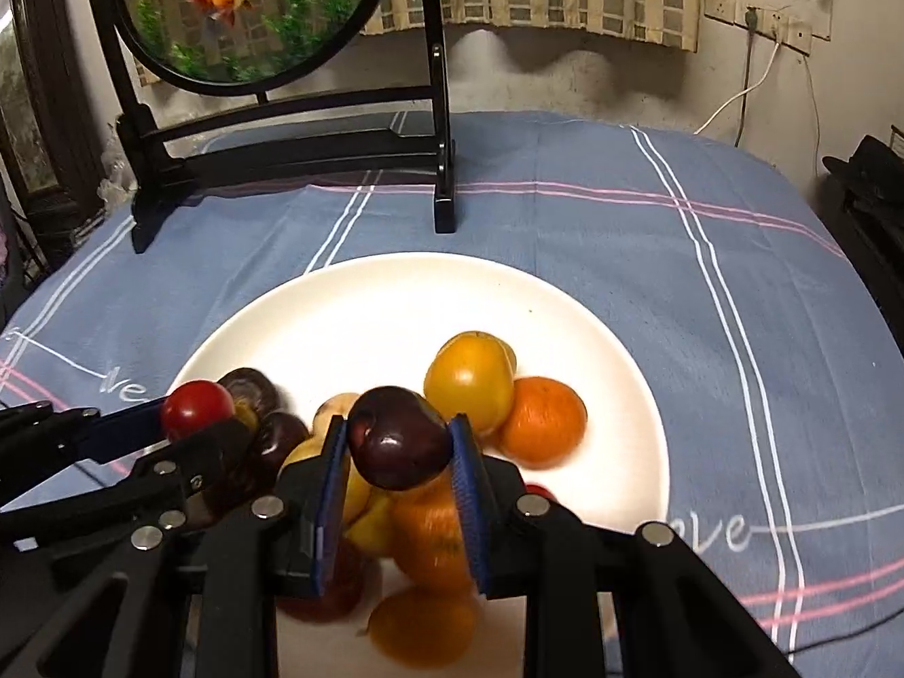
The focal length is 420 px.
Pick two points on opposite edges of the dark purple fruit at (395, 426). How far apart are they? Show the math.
Actual size ≈ 2.9 cm
Edges: (383, 386), (414, 488)
Apparent size = √((414 − 383)² + (488 − 386)²) = 107 px
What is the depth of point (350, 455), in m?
0.110
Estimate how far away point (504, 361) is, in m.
0.162
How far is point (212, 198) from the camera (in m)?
0.432
